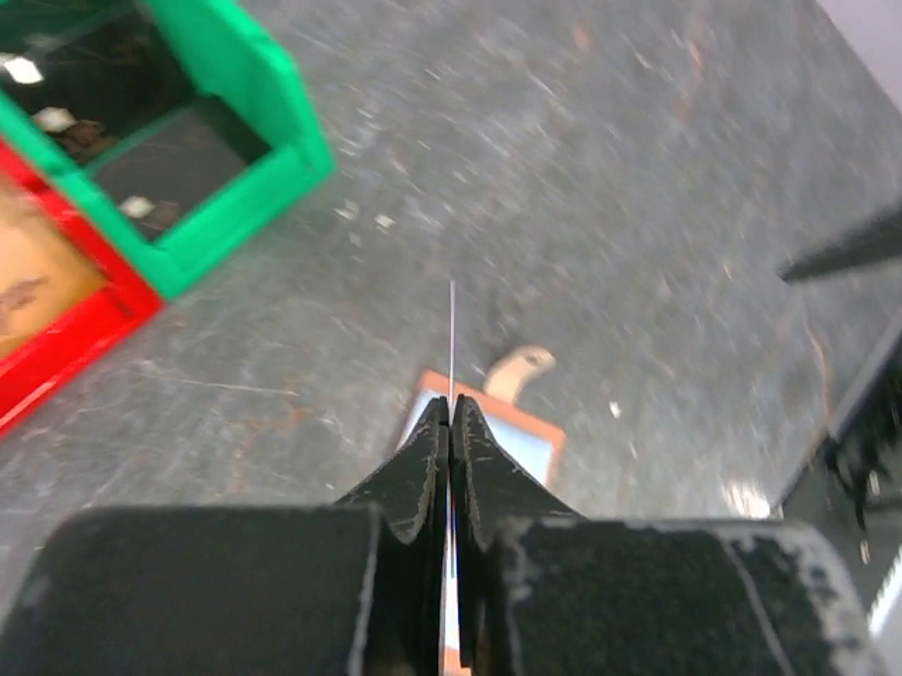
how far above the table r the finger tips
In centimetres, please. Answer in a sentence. The tool tip's height over the table is 19.3 cm.
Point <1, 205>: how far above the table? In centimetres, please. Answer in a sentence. Relative to the table, the height of point <1, 205> is 2.0 cm.
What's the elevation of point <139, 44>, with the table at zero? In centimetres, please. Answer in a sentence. Point <139, 44> is 2.7 cm above the table.
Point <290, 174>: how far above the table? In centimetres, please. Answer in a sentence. Relative to the table, the height of point <290, 174> is 4.0 cm.
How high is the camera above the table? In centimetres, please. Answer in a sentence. The camera is 33.6 cm above the table.
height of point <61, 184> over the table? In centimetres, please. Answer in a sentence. Measured up from the table, point <61, 184> is at 8.0 cm.
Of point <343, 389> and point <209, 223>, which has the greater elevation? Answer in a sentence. Of point <343, 389> and point <209, 223>, point <209, 223> is higher.
